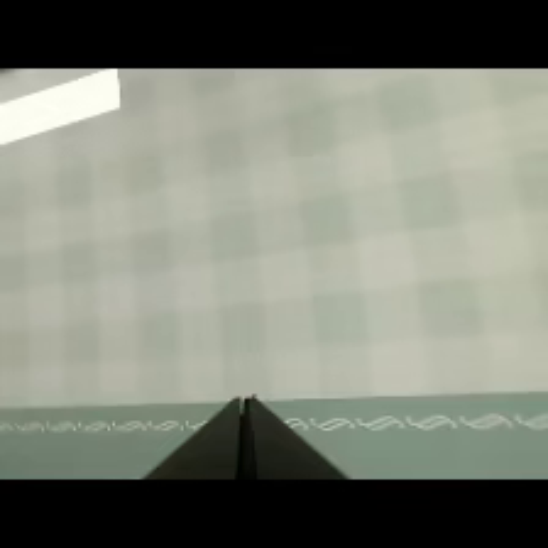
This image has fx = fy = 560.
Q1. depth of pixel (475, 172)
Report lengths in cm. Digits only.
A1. 41.5

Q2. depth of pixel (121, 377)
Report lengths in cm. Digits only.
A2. 51.1

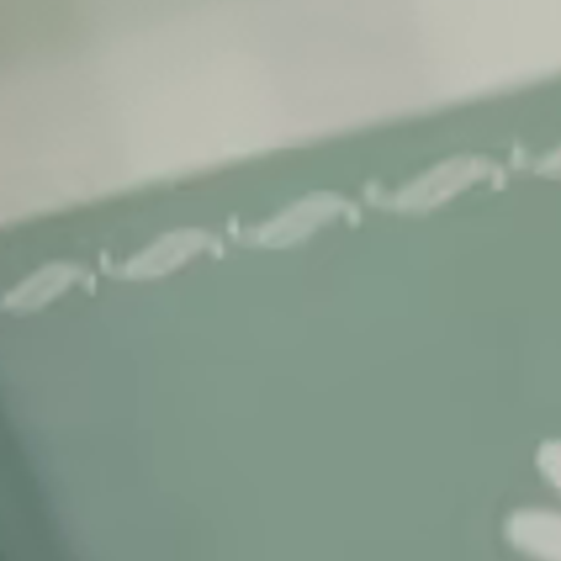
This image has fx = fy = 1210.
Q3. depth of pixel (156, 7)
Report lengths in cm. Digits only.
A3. 32.7

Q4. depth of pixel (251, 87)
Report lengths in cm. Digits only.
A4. 32.0

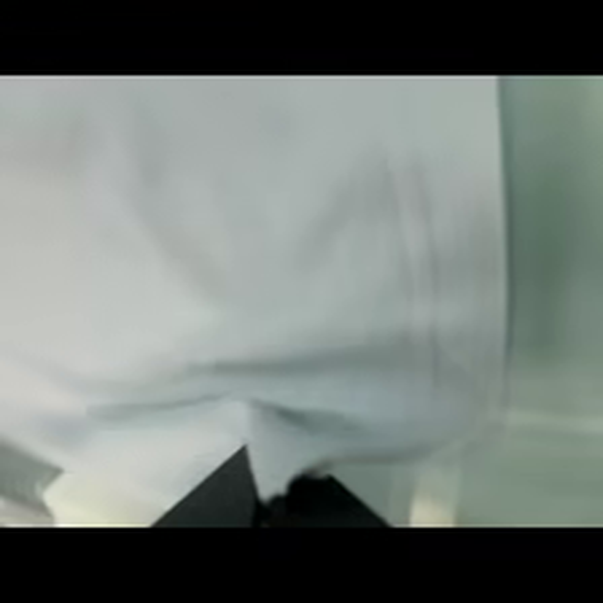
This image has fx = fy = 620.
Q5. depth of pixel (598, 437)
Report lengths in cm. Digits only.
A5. 15.6

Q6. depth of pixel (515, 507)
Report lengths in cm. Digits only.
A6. 18.7

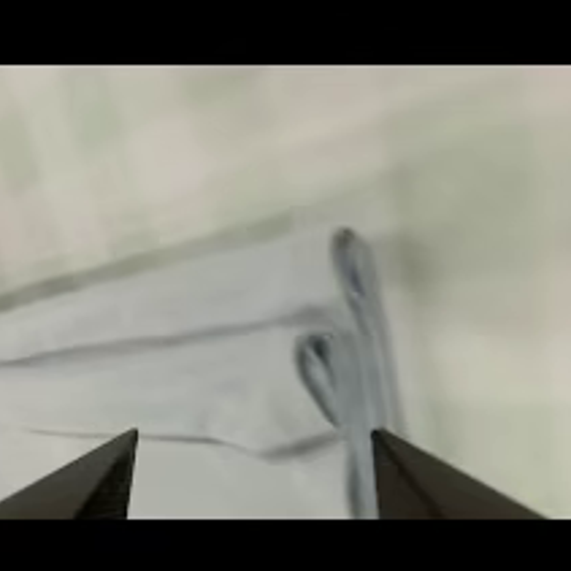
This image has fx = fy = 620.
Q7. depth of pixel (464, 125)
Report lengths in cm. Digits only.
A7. 17.5

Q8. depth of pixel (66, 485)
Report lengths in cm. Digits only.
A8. 14.2

